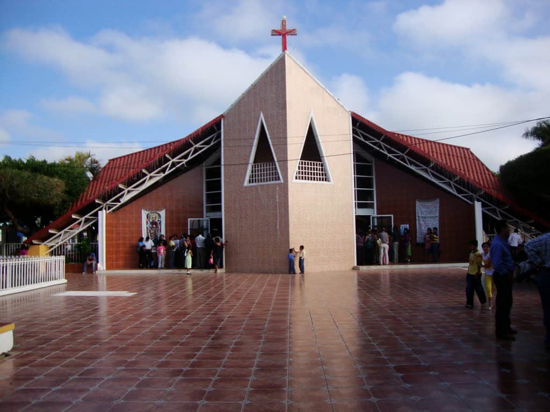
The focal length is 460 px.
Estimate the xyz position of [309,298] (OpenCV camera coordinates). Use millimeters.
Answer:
(779, 2105, 10547)

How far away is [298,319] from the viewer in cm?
797

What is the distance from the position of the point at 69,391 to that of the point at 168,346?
5.89 ft

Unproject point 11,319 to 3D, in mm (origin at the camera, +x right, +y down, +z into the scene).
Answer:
(-4835, 2091, 8453)

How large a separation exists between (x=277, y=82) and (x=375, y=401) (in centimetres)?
1489

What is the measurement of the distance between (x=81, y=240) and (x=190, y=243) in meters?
5.62

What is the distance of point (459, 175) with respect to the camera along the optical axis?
18016mm

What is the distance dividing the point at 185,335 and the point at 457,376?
153 inches

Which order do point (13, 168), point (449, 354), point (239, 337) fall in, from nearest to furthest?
point (449, 354) → point (239, 337) → point (13, 168)

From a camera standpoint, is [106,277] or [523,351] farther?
[106,277]

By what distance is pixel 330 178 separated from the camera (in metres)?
17.9

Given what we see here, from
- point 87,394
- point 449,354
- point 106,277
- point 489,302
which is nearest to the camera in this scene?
point 87,394

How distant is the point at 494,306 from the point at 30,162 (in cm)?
2446

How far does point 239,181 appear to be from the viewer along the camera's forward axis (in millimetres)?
18094

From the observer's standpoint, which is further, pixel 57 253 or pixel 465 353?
pixel 57 253

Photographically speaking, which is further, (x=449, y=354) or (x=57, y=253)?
(x=57, y=253)

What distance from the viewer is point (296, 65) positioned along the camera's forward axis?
17.7 meters

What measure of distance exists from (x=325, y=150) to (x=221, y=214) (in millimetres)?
5726

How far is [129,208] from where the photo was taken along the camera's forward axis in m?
20.1

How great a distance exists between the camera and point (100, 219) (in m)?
19.3

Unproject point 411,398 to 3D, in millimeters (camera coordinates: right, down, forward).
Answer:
(1226, 1732, 4141)

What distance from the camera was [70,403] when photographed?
418 centimetres

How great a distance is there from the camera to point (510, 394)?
4.17 meters
